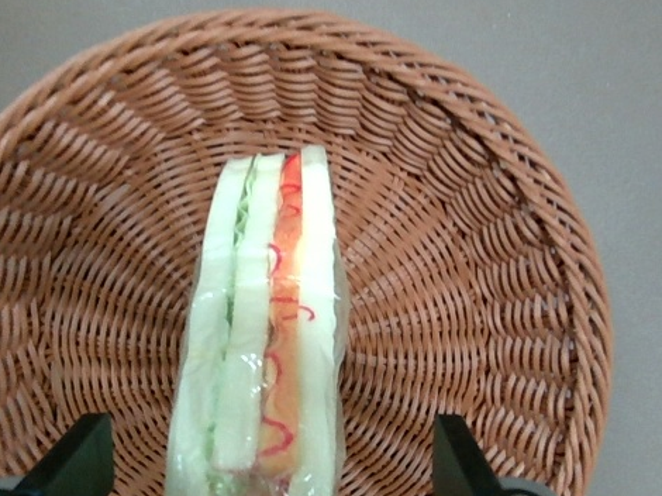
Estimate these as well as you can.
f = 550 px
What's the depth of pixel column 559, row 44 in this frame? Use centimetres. 27.8
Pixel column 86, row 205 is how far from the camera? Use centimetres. 25.8
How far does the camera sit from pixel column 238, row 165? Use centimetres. 23.9
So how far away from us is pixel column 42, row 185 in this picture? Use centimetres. 23.5
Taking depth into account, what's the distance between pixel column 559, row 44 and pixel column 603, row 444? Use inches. 8.3
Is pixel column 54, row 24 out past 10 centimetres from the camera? yep
